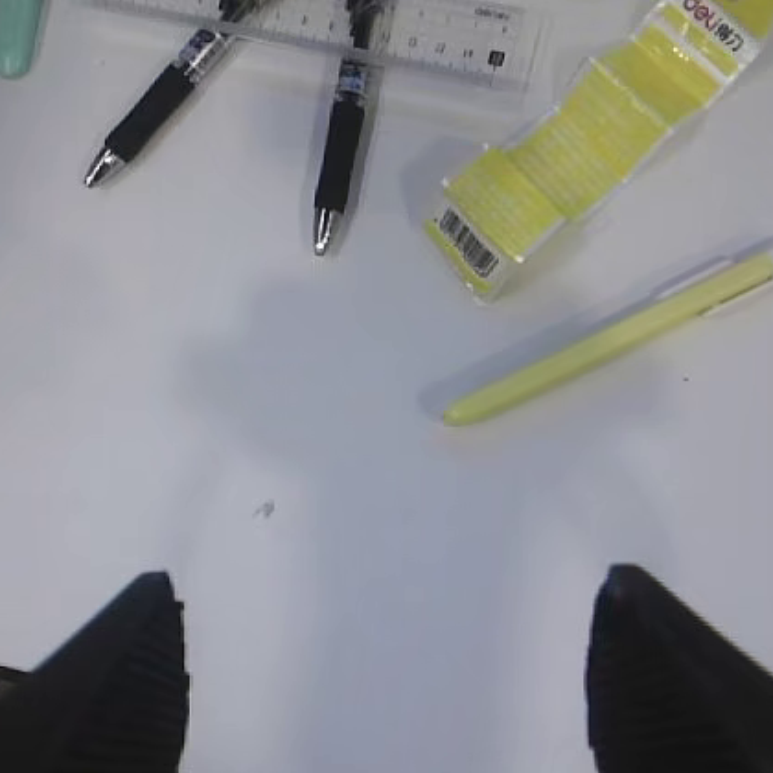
If this camera image were flipped horizontally twice, which side of the slim yellow stick at [624, 337] would the ruler at [403, 26] be on: right or left?
Answer:
left
To spot the slim yellow stick at [624, 337] near the end of an edge-to-edge sweep of the photo, should the sweep begin at the right or left edge?
Answer:
left
